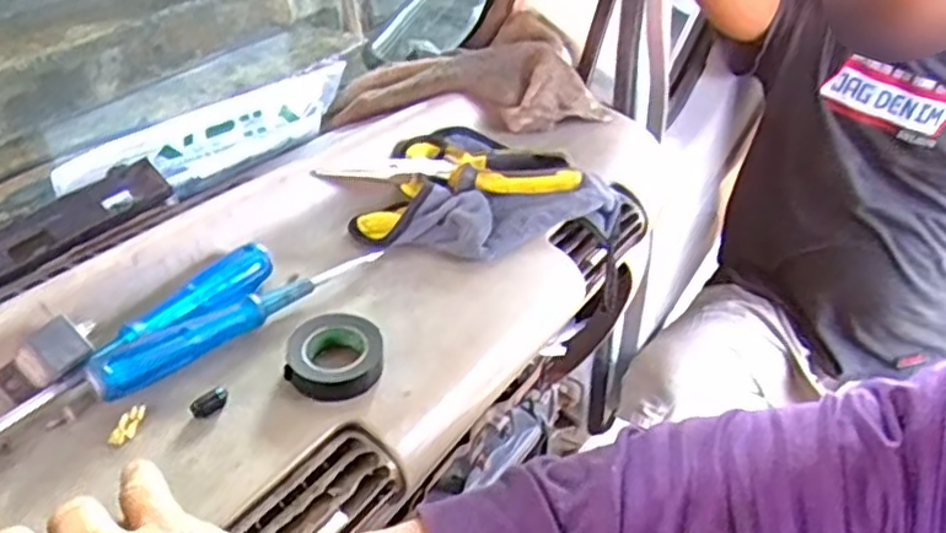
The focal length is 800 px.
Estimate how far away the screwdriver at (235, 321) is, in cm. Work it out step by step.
Edge pixels: (96, 392), (383, 250)
Physical size across the view ~ 20.2 cm
Size in pixels = sqrt((383 - 96)**2 + (392 - 250)**2) = 320 px
Distance = focal length * physical size / size in pixels = 800 * 20.2 / 320 = 50.5 cm
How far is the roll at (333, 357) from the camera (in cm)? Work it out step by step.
Edge pixels: (285, 357), (383, 357)
Physical size across the view ~ 6.0 cm
Size in pixels = 383 - 285 = 98 px
Distance = focal length * physical size / size in pixels = 800 * 6.0 / 98 = 49.0 cm
